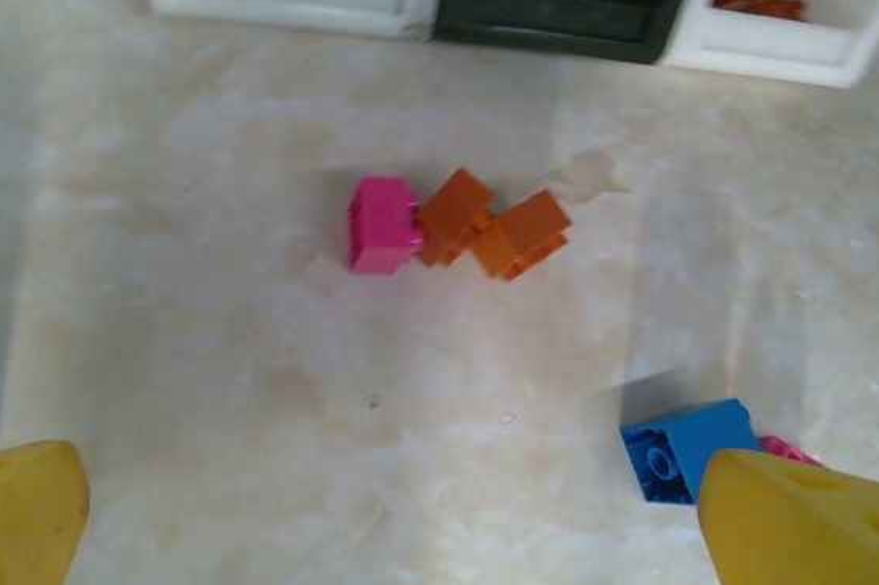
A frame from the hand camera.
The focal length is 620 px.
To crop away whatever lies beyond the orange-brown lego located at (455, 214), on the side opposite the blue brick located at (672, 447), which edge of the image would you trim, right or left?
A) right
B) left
B) left
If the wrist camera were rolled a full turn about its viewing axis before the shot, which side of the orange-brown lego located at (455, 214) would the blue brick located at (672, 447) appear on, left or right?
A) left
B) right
B) right
